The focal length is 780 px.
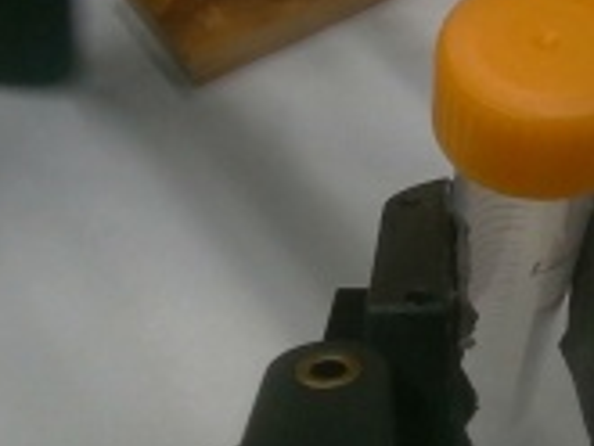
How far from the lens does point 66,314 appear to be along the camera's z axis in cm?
24.5

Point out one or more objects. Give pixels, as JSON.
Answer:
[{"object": "orange-capped tube", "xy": [538, 163]}]

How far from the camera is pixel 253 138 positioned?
278 millimetres

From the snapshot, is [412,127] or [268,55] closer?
[412,127]

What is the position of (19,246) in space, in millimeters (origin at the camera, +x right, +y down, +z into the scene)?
(-84, 7, 262)

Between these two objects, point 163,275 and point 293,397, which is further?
point 163,275

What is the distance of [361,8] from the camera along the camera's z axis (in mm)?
310

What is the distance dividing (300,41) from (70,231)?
0.364ft

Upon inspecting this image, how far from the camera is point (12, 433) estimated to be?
0.737ft

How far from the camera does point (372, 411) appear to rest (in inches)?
2.50

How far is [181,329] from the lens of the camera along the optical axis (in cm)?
23.6

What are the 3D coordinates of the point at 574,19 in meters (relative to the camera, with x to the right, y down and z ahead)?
(0.023, -0.017, 0.061)

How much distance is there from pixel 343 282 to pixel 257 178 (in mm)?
51

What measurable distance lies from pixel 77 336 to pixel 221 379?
46 millimetres

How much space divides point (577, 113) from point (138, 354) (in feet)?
0.632

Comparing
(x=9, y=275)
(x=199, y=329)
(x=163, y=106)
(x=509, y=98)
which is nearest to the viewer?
(x=509, y=98)

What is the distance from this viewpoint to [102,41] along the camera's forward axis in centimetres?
31.7

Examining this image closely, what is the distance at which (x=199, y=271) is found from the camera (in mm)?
248
